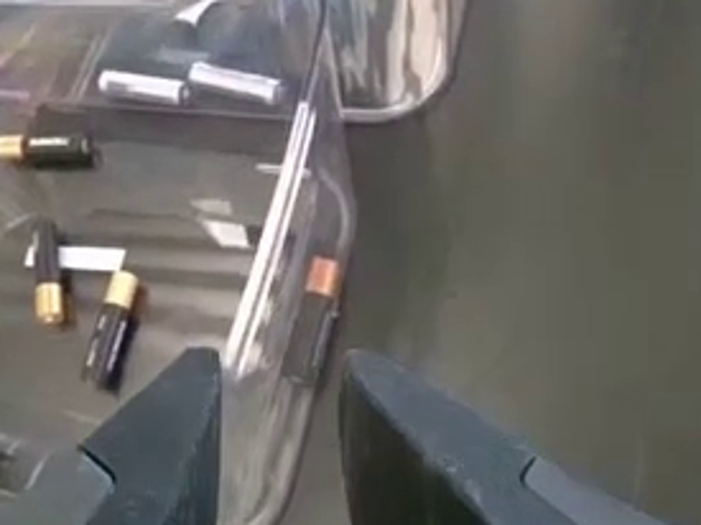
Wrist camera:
Query: What depth would a depth sensor at the camera report for pixel [495, 179]? Give it in millimetres.
Result: 306
Query: Give me the direct distance from pixel [24, 363] to pixel [388, 207]. Give it in millimetres.
Result: 153
Query: Which would the camera see as farther away: pixel [643, 393] or pixel [24, 363]?
Result: pixel [24, 363]
Query: Distance from pixel [495, 179] to pixel [49, 281]? Give it in millimetres.
Result: 172
Query: What depth would a depth sensor at the camera report for pixel [388, 207]? Give it in millimetres.
Result: 309
Query: How far into the scene is pixel [353, 110], counting from the camera? Give it in millimetres.
Result: 326
Query: Please report the distance between the lens and pixel [49, 281]. Give it in millimetres.
Result: 310
Query: At what distance from the camera does pixel [6, 350] appear? Give it in millimetres.
Result: 313
